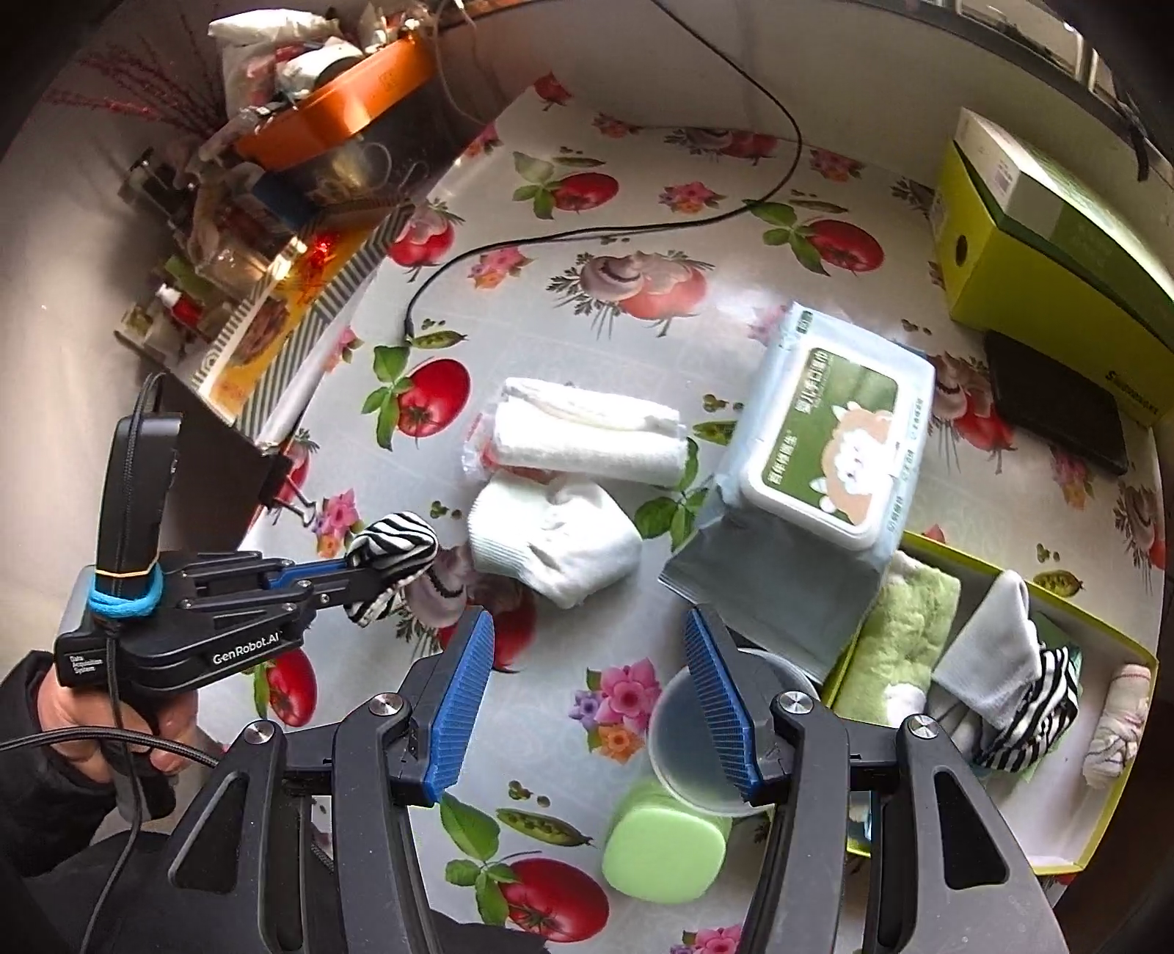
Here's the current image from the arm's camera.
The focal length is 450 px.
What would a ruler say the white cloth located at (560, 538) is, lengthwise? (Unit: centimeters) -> 9.0 centimetres
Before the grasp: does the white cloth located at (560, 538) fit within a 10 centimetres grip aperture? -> Yes
